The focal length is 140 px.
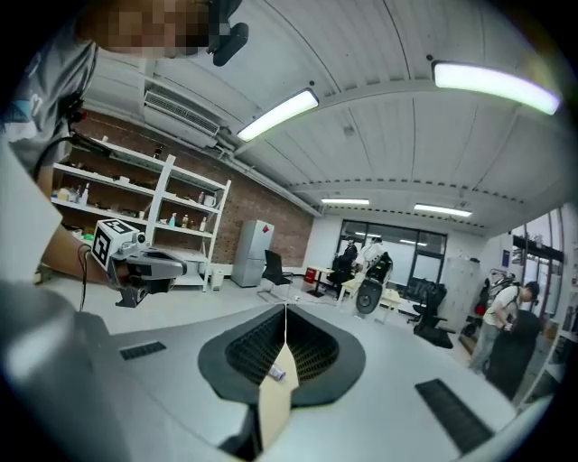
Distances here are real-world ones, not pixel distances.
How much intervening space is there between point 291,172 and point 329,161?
1213mm

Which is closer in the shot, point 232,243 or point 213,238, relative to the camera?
point 213,238

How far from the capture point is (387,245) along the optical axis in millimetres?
3937

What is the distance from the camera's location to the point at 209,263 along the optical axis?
2.211 m

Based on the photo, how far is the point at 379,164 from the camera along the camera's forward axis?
1.972 m

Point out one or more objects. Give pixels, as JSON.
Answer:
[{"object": "silver can", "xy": [278, 372]}]

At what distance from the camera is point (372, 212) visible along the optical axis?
424.2 centimetres

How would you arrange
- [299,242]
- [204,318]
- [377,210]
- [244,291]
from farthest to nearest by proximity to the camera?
1. [299,242]
2. [377,210]
3. [244,291]
4. [204,318]

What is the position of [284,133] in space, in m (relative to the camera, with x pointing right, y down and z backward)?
(-0.044, -1.674, -1.958)

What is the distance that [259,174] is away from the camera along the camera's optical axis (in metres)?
2.968

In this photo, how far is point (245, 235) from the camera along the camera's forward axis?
3097mm

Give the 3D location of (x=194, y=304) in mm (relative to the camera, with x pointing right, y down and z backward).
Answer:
(-1408, 1079, -1706)

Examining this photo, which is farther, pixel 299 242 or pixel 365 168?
pixel 299 242

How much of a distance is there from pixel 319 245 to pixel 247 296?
3.479 metres

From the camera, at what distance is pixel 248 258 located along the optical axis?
9.632 ft

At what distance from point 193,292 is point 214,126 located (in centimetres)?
278.1

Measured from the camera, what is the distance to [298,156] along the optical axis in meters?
2.558

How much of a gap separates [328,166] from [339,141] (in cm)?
83.1
